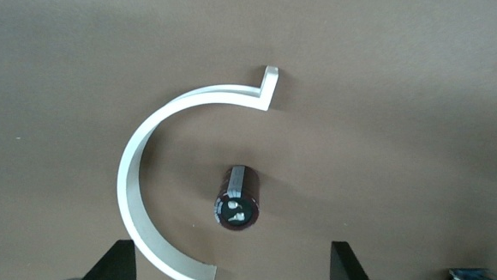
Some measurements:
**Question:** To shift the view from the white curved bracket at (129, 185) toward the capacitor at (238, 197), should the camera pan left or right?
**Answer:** right

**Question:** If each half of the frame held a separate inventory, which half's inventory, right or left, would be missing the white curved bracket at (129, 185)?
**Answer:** right

